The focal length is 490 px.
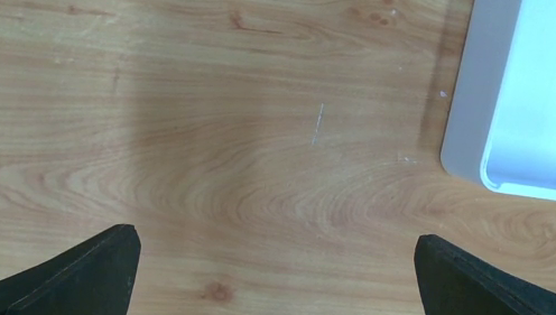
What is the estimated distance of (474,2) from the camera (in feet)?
0.844

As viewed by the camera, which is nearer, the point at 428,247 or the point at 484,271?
the point at 484,271

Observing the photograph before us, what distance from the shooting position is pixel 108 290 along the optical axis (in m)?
0.124

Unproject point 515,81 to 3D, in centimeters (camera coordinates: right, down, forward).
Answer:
(12.9, -4.1, 26.5)

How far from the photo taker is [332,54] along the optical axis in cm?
25.0

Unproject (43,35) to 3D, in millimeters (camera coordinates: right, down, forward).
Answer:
(-109, -57, 226)

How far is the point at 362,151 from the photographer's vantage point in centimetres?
26.0

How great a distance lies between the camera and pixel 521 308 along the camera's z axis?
0.085 metres

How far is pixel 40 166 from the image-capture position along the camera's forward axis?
0.767ft

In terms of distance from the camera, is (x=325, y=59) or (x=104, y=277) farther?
(x=325, y=59)

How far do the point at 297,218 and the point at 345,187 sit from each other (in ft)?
0.101

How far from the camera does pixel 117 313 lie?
5.16 inches

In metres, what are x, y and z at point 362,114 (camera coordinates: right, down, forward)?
(0.045, -0.022, 0.257)

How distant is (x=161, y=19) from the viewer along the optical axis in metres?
0.234

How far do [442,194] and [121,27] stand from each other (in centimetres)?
19.0

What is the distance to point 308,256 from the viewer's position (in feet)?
0.866

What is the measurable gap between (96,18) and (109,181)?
78mm

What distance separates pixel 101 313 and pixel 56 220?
137 millimetres

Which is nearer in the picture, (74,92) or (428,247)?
(428,247)

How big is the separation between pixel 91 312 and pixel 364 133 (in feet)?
0.587

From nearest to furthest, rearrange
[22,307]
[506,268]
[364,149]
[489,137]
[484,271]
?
[22,307], [484,271], [489,137], [364,149], [506,268]

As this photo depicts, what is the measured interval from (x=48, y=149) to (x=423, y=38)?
0.647 ft

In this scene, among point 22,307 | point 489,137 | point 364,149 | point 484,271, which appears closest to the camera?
point 22,307
